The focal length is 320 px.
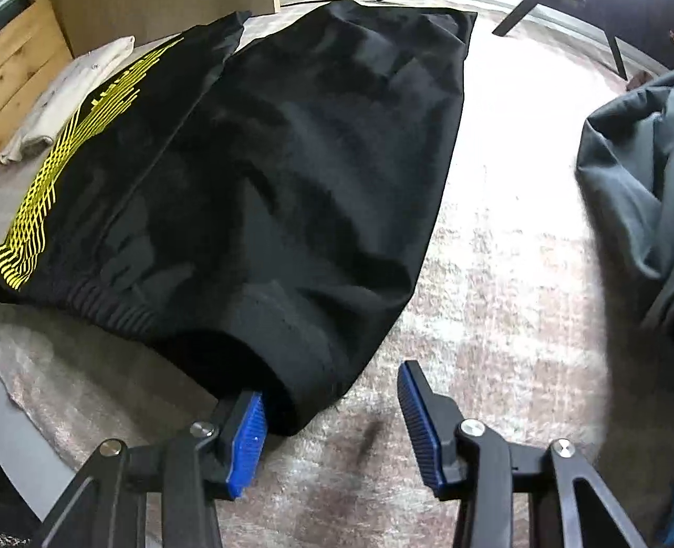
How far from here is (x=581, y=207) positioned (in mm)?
136

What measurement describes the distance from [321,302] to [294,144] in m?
0.088

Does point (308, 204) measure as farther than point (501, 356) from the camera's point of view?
Yes

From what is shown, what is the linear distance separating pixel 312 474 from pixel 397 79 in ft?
0.729

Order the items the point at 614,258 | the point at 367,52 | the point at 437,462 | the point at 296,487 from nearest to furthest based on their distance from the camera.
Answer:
the point at 437,462 < the point at 296,487 < the point at 614,258 < the point at 367,52

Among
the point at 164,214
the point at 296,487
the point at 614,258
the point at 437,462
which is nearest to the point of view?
the point at 437,462

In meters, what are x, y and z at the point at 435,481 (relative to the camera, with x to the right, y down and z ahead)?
(0.023, 0.048, 0.061)

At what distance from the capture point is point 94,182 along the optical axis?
0.179 m

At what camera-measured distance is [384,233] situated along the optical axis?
0.137 m

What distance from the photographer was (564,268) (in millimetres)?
121

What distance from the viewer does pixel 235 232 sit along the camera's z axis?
140mm

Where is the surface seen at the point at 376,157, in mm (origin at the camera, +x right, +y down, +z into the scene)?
(20, -60, 159)

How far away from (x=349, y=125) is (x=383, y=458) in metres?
0.163

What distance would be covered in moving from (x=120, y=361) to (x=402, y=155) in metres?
0.172

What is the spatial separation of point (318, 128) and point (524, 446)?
17.3 cm

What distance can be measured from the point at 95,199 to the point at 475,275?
0.229m

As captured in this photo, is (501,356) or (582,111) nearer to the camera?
(501,356)

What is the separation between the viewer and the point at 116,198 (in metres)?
0.165

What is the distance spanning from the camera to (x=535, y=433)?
9.3 cm

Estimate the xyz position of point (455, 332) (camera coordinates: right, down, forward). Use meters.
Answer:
(0.045, 0.022, 0.116)

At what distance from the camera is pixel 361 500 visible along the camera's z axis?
9.0 centimetres

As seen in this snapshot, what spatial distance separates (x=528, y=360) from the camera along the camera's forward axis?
10.6cm
